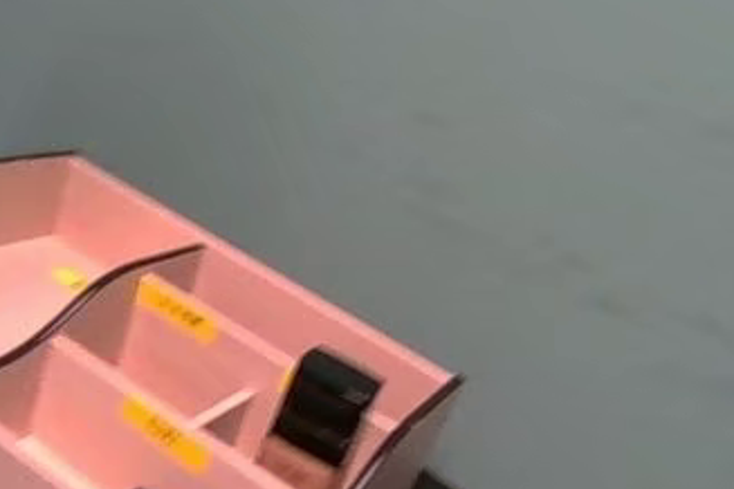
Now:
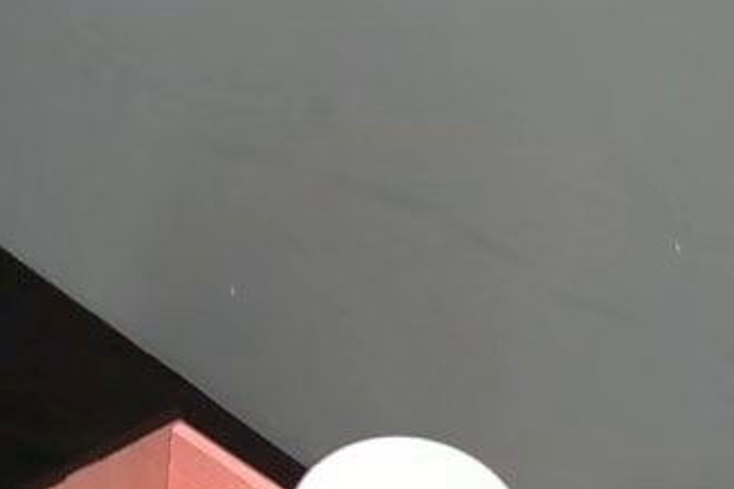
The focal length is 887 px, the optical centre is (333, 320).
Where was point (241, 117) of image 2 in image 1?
[118, 15]
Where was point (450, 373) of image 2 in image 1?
[240, 198]
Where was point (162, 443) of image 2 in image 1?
[63, 167]
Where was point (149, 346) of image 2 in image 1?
hidden
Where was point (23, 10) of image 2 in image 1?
out of view
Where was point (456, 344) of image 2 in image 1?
[247, 177]
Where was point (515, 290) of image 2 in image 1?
[287, 139]
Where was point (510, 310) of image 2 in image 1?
[283, 153]
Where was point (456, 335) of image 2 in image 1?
[247, 171]
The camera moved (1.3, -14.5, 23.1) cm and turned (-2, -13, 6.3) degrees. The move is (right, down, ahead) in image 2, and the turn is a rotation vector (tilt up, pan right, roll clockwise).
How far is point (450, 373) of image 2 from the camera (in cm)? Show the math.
Match in image 1: (240, 198)
Lens distortion: small
With the camera's turn undone = (240, 198) rotated by (2, 13, -6.3) degrees = (427, 166)
Disparity in y = 166 - 373 = -207 px
Pixels from centre = 166 - 320 = -154 px
Depth = (focal length * move down - pixels from centre * move ahead) / disparity = (887 * (-14.5) - (-154) * 23.1) / (-207) = (-12861.5 - (-3557.4)) / (-207) = -9304.1 / (-207) = 44.9 cm
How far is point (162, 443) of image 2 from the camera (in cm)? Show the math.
Match in image 1: (63, 167)
Lens distortion: small
With the camera's turn undone = (63, 167) rotated by (2, 13, -6.3) degrees = (255, 161)
Disparity in y = 161 - 443 = -282 px
Pixels from centre = 161 - 320 = -159 px
Depth = (focal length * move down - pixels from centre * move ahead) / disparity = (887 * (-14.5) - (-159) * 23.1) / (-282) = (-12861.5 - (-3672.9)) / (-282) = -9188.6 / (-282) = 32.6 cm
